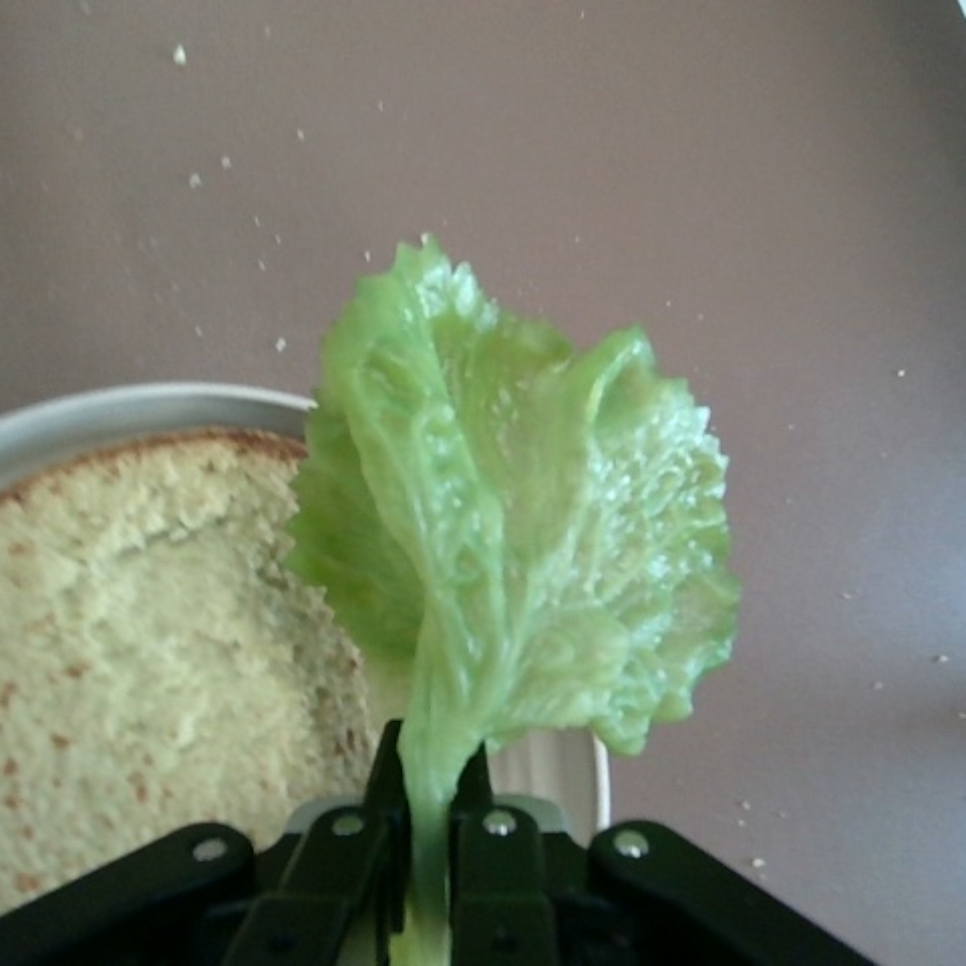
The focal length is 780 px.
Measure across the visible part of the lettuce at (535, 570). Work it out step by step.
Actual size ≈ 7.7 cm
Edge pixels: (344, 627), (725, 515)
Apparent size = √((725 − 344)² + (627 − 515)²) = 397 px
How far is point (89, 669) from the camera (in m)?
0.174
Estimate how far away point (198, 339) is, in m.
0.224
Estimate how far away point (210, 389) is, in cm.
19.5
